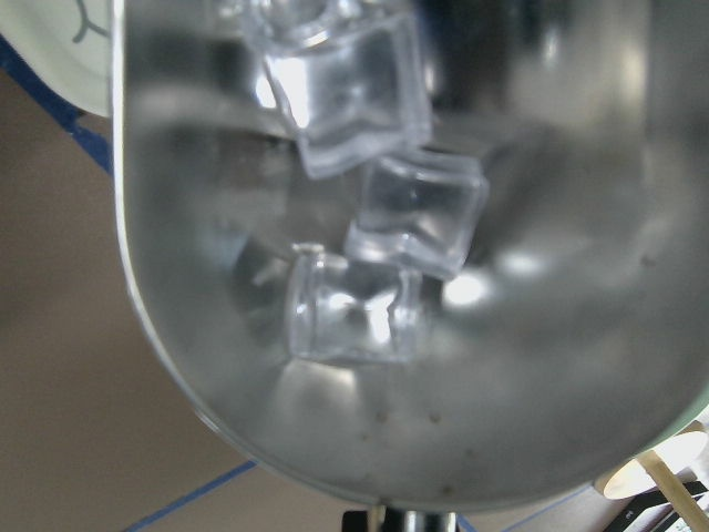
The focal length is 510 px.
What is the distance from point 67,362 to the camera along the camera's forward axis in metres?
0.276

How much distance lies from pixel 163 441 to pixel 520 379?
26.3cm

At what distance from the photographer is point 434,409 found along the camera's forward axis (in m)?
0.159

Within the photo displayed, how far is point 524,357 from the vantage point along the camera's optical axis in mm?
175

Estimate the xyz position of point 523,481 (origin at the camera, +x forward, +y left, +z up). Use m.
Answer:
(0.135, -0.044, -0.057)

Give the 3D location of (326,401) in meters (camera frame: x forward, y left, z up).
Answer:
(0.158, 0.009, -0.042)

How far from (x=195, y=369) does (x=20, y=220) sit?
0.134 m

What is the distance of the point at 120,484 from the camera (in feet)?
1.164

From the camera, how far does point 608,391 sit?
0.160 m

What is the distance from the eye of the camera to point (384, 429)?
15.1 cm

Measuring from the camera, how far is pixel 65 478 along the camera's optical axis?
0.334 m

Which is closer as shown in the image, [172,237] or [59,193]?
[172,237]

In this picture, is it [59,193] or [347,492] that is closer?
[347,492]

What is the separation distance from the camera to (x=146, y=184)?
0.499 ft

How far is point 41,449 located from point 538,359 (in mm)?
299

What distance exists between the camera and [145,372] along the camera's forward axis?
0.298 metres

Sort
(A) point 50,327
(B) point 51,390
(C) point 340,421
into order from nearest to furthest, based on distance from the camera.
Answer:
(C) point 340,421, (A) point 50,327, (B) point 51,390

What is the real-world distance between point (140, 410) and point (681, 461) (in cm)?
67.2

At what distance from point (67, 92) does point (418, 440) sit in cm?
17.3

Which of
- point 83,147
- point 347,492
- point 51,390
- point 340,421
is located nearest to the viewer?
point 347,492

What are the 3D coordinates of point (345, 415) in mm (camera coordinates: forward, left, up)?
(154, 3, -45)

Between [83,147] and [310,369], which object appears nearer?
[310,369]
